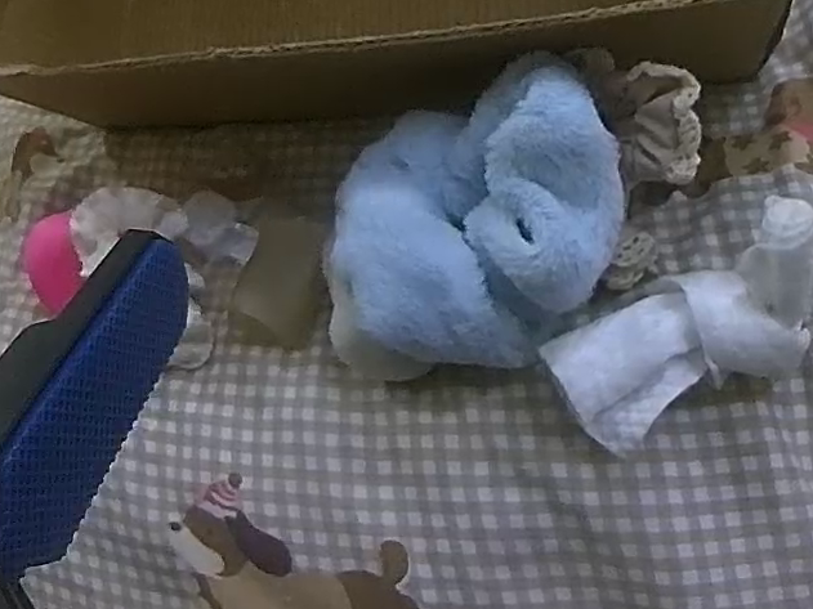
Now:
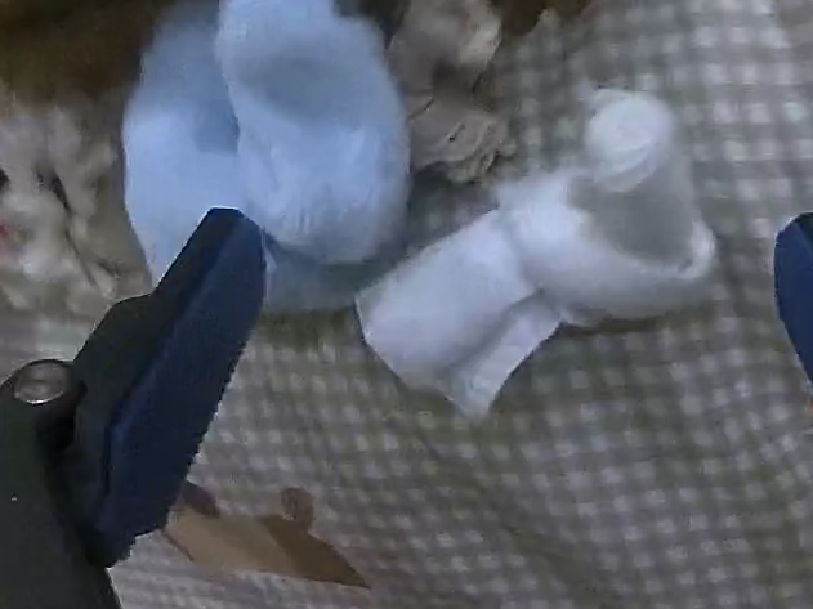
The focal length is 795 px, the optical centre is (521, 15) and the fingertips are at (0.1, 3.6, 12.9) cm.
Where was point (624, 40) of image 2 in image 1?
[740, 209]
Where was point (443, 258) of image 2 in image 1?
[620, 320]
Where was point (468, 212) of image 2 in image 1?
[633, 298]
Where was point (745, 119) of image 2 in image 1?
out of view
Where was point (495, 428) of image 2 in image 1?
[619, 475]
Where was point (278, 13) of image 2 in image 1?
[566, 115]
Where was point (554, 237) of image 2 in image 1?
[715, 303]
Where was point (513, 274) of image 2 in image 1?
[676, 333]
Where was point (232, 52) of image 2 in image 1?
[513, 138]
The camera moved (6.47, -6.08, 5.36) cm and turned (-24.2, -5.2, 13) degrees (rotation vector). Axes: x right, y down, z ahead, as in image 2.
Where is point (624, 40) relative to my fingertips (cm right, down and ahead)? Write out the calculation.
Match in image 1: (740, 209)
Lens distortion: small
With the camera's turn undone = (740, 209) rotated by (24.2, 5.2, -13) degrees = (821, -194)
Parallax in y = -194 - 40 = -234 px
Pixels from centre = -194 - 15 = -209 px
Depth = (focal length × move down - pixels from centre × move ahead) / parallax = (795 × (-6.08) - (-209) × 5.36) / (-234) = (-4833.6 - (-1120.24)) / (-234) = -3713.36 / (-234) = 15.9 cm
Right of the camera = (x - centre x) × depth / focal length = (624 - 521) × 15.9 / 795 = 2.1 cm
Down from the camera = (y - centre y) × depth / focal length = (40 - 15) × 15.9 / 795 = 0.5 cm
From the fingertips = (right, down, depth) - fingertips = (2.1, 0.5, 15.9) - (0.1, 3.6, 12.9) = (2.0, -3.1, 3.0) cm
If I closed now, would that point be between the fingertips? no
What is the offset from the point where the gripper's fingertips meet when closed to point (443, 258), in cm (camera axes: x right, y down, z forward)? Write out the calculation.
Match in image 1: (620, 320)
Lens distortion: significant, but it mostly cancels in the depth
With the camera's turn undone = (620, 320) rotated by (24.2, 5.2, -13) degrees = (713, -61)
Parallax in y = -61 - 258 = -319 px
Pixels from centre = -61 - 15 = -76 px
Depth = (focal length × move down - pixels from centre × move ahead) / parallax = (795 × (-6.08) - (-76) × 5.36) / (-319) = (-4833.6 - (-407.36)) / (-319) = -4426.24 / (-319) = 13.9 cm
Right of the camera ≈ -1.4 cm
Down from the camera ≈ 4.4 cm
From the fingertips = (right, down, depth) - fingertips = (-1.4, 4.4, 13.9) - (0.1, 3.6, 12.9) = (-1.5, 0.8, 1.0) cm
If I closed now, would that point be between the fingertips? maybe
